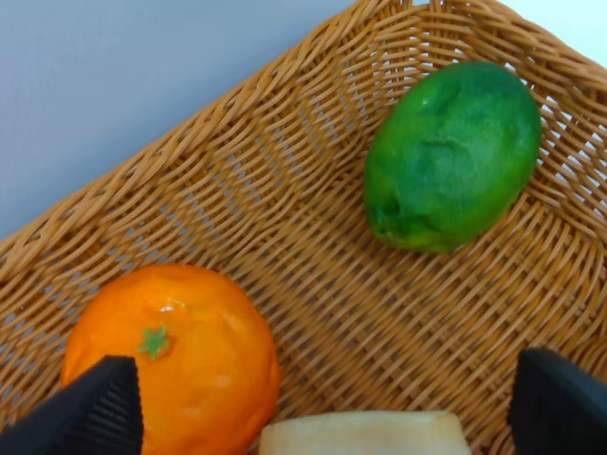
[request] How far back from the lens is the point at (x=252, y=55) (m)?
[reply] Roughly 0.304 m.
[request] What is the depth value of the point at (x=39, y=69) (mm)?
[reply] About 235 mm from the camera.
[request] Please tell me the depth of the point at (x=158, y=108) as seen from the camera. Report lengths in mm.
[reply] The depth is 288 mm.
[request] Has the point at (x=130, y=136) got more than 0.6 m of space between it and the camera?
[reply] No
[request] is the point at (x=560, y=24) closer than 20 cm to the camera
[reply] No
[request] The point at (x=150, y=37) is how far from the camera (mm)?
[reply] 260 mm, roughly.
